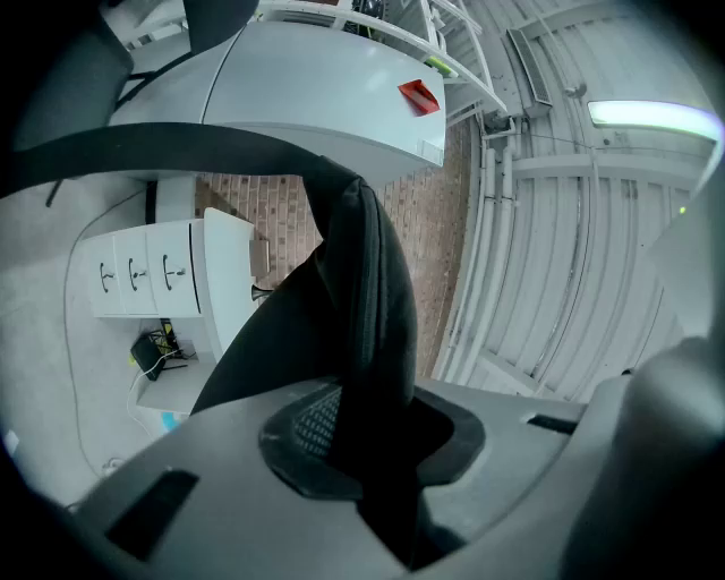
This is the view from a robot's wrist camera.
1. Which is farther out, point (411, 167) or point (469, 271)?
Point (469, 271)
2. Which is farther out, point (500, 233) or point (458, 317)?
Point (458, 317)
3. Which is farther out, point (359, 137) or point (514, 265)?
Point (514, 265)
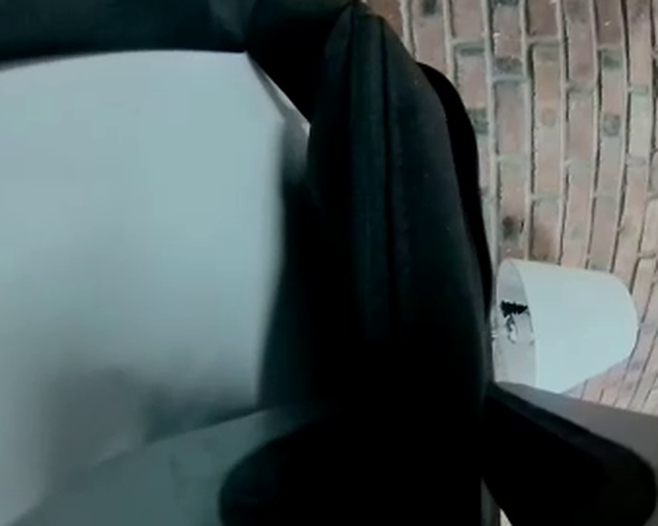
4. Which is farther out, point (625, 256) or point (565, 2)?
Point (625, 256)
5. Which is farther out, point (493, 139) or point (549, 384)?
Point (493, 139)
